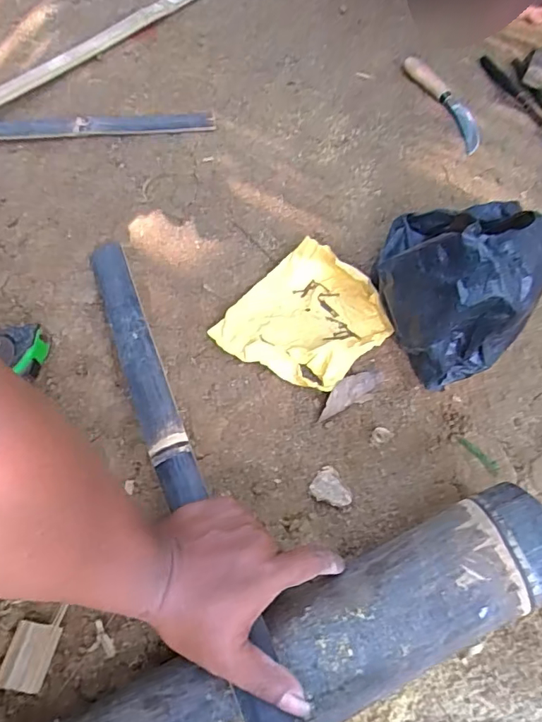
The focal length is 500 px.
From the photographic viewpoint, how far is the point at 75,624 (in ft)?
1.421

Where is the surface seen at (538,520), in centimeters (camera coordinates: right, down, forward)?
(20.2, 12.0, 37.7)

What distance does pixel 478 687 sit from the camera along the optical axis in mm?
410

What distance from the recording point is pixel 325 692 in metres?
0.336

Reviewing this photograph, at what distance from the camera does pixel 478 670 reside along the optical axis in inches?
16.35

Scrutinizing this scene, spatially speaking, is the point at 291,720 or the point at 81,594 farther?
the point at 291,720

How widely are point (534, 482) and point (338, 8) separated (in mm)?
818

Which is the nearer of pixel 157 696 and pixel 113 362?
pixel 157 696

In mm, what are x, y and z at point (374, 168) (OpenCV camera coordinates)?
(142, -265, 686)

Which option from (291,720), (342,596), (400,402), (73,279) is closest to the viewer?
(291,720)

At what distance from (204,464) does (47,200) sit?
0.419 m

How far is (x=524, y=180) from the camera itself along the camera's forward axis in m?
0.674

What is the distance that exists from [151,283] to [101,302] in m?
0.061

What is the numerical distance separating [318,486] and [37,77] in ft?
2.365

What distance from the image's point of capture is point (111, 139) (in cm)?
69.9

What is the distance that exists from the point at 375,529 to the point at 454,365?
0.607 feet

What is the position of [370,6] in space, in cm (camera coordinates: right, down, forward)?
(17.1, -60.7, 85.6)

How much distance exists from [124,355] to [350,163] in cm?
40.6

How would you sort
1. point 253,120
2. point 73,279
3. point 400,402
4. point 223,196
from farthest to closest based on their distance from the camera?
1. point 253,120
2. point 223,196
3. point 73,279
4. point 400,402

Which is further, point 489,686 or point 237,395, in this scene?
point 237,395

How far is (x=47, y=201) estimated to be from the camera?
0.657m

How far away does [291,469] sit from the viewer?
1.644ft

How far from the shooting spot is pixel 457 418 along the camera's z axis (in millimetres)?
521
